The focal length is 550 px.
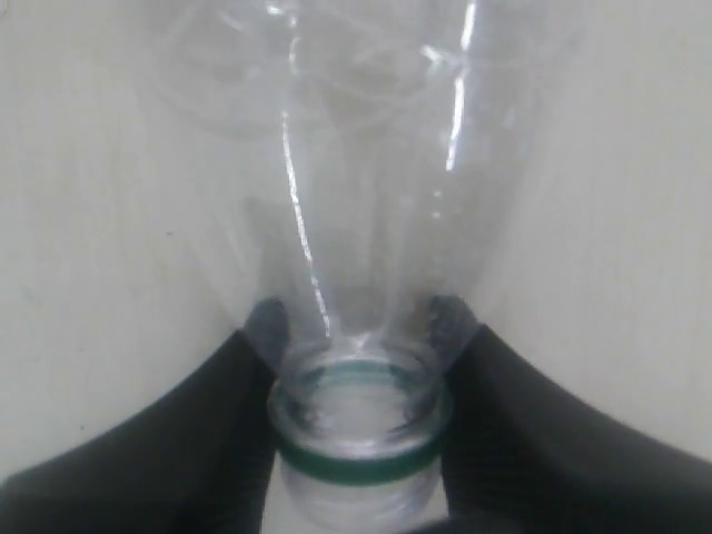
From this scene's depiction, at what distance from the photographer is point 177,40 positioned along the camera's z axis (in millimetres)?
113

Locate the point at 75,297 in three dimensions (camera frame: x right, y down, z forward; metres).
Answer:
(-0.060, 0.012, 0.120)

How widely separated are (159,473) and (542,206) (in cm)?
9.1

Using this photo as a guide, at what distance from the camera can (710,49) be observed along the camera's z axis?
0.112 m

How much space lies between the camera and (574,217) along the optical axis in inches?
4.70

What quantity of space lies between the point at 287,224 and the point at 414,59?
47 mm

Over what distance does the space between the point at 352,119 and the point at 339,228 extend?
0.085 feet

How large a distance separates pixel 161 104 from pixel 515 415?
9.1cm

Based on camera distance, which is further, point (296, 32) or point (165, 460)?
point (296, 32)

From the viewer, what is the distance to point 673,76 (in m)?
0.113

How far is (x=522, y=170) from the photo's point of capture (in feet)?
0.403

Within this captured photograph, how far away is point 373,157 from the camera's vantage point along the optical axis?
128 millimetres

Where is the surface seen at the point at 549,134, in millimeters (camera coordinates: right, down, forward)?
(41, -23, 117)

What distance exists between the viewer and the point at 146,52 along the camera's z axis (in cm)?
11.1

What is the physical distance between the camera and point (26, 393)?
0.124 m

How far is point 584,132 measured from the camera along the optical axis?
11.6cm

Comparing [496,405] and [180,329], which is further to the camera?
[180,329]

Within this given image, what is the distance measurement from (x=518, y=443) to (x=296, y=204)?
0.244ft

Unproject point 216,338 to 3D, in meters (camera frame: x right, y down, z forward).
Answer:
(-0.031, 0.022, 0.124)

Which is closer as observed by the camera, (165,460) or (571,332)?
(165,460)

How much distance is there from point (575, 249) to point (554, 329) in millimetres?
19
